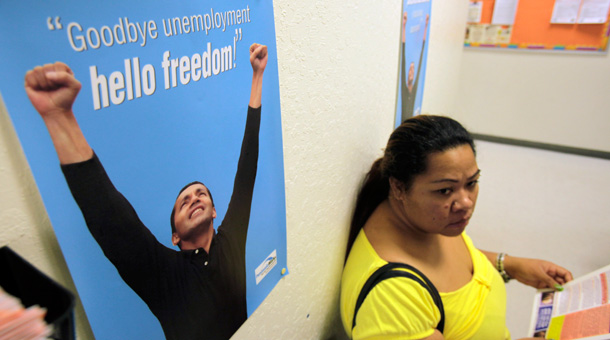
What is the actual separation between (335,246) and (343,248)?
0.08 meters

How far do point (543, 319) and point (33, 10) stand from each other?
4.62 ft

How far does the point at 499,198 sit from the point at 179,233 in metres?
3.07

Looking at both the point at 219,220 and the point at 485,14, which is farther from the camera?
the point at 485,14

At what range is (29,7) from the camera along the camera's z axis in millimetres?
285

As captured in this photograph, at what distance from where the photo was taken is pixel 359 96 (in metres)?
0.99

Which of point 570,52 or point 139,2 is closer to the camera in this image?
point 139,2

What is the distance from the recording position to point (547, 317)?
110 cm

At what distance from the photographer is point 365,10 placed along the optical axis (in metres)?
0.91

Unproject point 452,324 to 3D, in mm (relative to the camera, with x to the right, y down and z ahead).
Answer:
(430, 450, 1020)

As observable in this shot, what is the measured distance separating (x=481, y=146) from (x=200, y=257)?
13.5ft

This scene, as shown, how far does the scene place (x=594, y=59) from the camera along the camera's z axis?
11.3 ft

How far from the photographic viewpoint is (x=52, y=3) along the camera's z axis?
0.98ft

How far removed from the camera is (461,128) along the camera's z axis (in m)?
1.04

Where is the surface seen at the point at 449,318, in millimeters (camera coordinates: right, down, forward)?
(419, 431, 1015)

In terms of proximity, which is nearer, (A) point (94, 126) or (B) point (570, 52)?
(A) point (94, 126)

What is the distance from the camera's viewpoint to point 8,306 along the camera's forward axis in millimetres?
250

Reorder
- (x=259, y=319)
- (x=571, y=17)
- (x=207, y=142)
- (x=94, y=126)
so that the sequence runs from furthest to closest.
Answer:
(x=571, y=17) → (x=259, y=319) → (x=207, y=142) → (x=94, y=126)

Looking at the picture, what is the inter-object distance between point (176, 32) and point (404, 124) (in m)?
0.84

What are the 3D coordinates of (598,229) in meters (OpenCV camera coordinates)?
(2.14, 0.43, 2.55)

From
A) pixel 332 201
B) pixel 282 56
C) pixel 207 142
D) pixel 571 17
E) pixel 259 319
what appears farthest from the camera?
pixel 571 17

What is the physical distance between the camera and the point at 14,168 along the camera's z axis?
318 millimetres

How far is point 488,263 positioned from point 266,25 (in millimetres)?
1151
